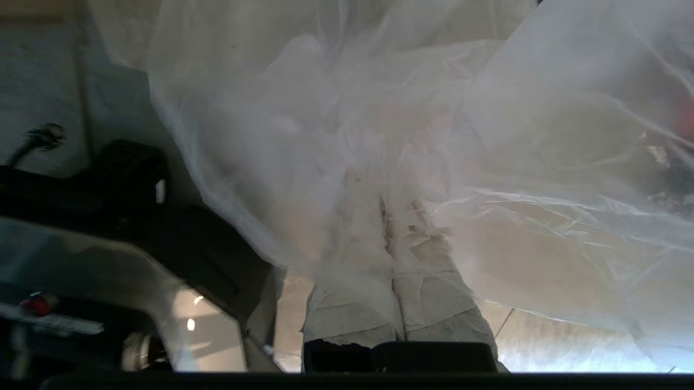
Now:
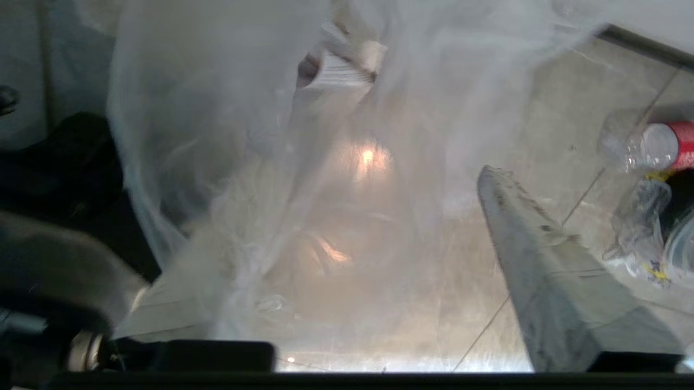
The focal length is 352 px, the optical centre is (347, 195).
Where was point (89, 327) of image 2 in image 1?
[139, 329]
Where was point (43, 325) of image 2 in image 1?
[100, 329]
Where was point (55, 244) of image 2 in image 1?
[105, 254]
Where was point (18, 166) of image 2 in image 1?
[69, 190]
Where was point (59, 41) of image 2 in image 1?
[93, 79]
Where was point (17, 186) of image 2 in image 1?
[71, 207]
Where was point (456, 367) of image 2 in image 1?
hidden
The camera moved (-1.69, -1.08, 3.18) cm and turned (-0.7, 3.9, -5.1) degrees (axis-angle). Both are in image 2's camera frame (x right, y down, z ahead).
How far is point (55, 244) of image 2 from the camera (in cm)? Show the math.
In image 1: (105, 254)
Lens distortion: small
Corrected for the turn = (105, 254) rotated by (0.7, -3.9, 5.1) degrees = (64, 229)
Parallax in y = 229 − 244 = -15 px
Pixels from centre = 229 − 195 = 34 px
Depth = (focal length × move down − pixels from centre × move ahead) ÷ parallax = (352 × (-1.08) − 34 × 3.18) ÷ (-15) = (-380.16 − 108.12) ÷ (-15) = -488.28 ÷ (-15) = 32.6 cm
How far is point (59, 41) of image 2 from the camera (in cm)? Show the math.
In image 1: (93, 79)
Lens distortion: small
Corrected for the turn = (93, 79) rotated by (0.7, -3.9, 5.1) degrees = (66, 43)
Parallax in x = 66 − 59 = 7 px, too small to triangulate
Estimated depth ≈ 45.0 cm
